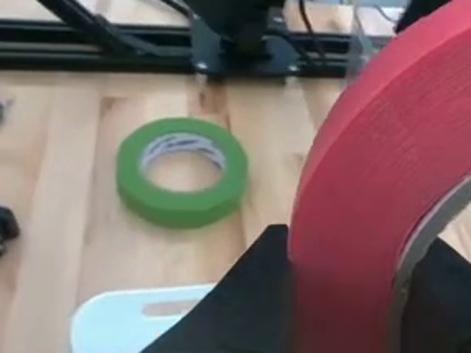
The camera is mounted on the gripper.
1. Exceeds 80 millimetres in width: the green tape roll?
Yes
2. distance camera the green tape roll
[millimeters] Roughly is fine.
461 millimetres
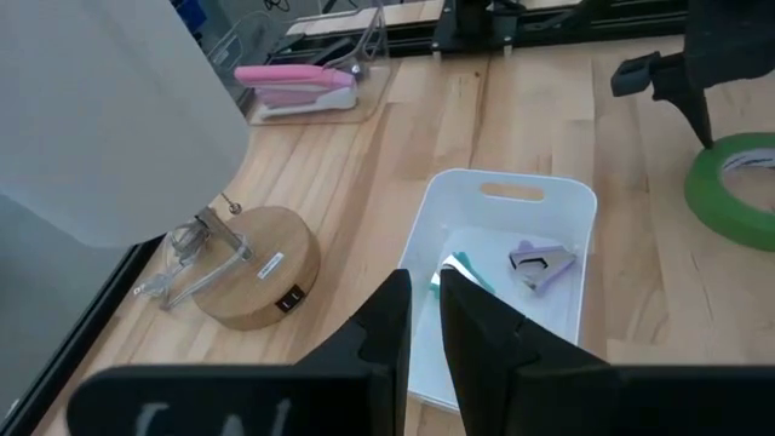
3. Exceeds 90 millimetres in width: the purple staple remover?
No
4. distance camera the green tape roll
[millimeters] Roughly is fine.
333 millimetres
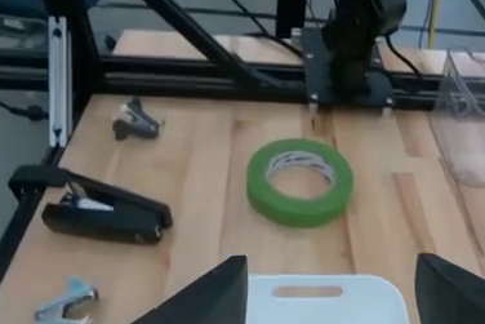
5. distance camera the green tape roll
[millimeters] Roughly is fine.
443 millimetres
